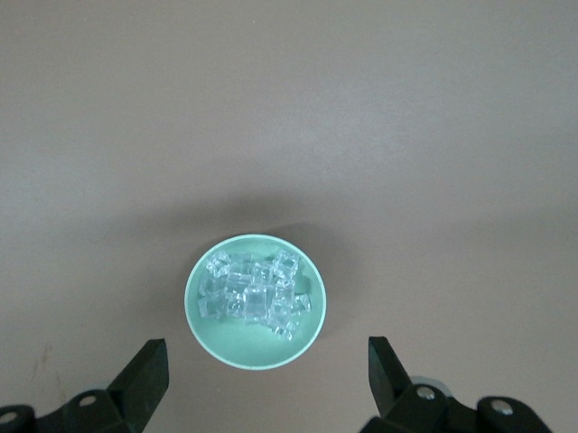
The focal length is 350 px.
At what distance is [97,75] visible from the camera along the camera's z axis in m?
0.353

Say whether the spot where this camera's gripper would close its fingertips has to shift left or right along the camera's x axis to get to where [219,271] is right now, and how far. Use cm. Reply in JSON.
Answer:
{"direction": "left", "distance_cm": 6.1}

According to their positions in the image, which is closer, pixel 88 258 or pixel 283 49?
pixel 283 49

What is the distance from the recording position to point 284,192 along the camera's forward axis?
37.0 cm

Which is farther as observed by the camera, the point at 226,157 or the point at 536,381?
the point at 536,381

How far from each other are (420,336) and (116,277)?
1.132ft

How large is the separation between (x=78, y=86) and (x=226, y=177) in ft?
0.578

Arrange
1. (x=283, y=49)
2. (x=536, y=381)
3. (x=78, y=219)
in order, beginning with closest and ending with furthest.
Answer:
(x=283, y=49) → (x=78, y=219) → (x=536, y=381)

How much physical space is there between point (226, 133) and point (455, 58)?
247 mm

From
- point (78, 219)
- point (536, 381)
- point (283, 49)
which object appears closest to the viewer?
point (283, 49)

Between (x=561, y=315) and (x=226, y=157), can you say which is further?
(x=561, y=315)

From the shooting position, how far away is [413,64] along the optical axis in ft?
1.159

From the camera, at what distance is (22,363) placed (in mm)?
395

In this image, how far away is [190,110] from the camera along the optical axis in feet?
1.175

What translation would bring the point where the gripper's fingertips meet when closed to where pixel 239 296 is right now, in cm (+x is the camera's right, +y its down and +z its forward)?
(-4.2, 2.1, 19.4)

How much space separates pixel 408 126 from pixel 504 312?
235 millimetres

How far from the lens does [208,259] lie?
339mm

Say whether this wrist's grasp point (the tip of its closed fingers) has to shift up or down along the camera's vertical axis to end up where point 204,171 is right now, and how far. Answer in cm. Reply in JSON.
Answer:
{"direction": "up", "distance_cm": 10.8}

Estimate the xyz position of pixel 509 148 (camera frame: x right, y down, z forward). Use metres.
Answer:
(0.230, -0.073, 0.365)

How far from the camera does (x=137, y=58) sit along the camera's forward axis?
0.351 metres

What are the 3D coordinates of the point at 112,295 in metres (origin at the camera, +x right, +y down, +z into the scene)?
(-0.198, 0.086, 0.385)

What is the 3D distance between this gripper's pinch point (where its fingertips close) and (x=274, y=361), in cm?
20.1

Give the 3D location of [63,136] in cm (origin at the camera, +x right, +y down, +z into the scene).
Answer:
(-23.7, -8.5, 36.1)

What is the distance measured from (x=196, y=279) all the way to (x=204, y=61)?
0.715 feet

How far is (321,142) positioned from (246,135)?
0.259 feet

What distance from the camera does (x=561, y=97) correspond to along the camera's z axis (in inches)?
14.11

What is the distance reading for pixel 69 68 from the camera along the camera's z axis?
35.2cm
